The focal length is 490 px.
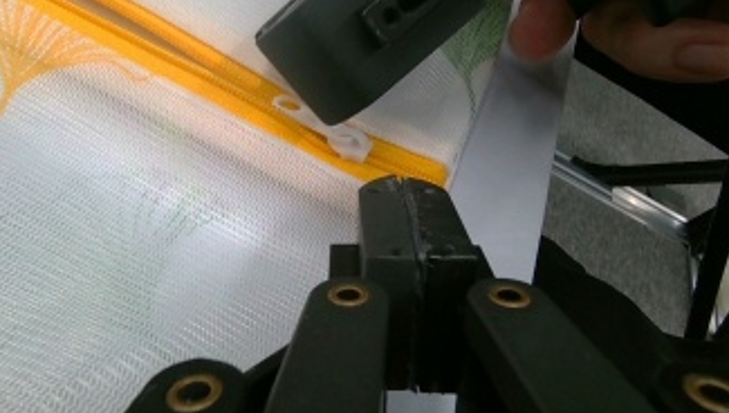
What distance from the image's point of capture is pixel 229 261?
0.100 metres

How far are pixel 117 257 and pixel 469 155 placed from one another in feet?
0.305

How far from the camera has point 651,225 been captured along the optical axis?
116.0 cm

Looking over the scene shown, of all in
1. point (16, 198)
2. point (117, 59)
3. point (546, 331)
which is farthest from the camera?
point (117, 59)

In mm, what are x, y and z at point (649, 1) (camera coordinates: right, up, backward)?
(60, 43, -104)

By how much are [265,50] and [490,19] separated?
0.094 m

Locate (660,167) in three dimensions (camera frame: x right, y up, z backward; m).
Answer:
(0.681, 0.090, -1.136)

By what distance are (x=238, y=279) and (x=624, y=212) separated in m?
1.224

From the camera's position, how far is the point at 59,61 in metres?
0.107

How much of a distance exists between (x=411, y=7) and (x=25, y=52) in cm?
8.4

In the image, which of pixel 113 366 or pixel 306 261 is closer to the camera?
pixel 113 366

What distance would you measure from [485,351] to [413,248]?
21mm

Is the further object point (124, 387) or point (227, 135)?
point (227, 135)

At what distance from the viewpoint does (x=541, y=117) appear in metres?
0.157

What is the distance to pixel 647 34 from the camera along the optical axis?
0.400 feet

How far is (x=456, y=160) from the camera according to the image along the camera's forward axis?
13.5 cm

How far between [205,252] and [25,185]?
3.6 cm

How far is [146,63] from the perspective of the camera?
0.115m

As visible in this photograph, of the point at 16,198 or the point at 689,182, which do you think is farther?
the point at 689,182

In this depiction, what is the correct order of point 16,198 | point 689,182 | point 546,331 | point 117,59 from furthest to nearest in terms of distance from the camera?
point 689,182, point 117,59, point 16,198, point 546,331

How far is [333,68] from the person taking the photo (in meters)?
0.098

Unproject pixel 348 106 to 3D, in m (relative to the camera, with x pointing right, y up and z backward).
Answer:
(-0.003, 0.021, -0.103)

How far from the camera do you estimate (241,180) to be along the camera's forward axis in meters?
0.110
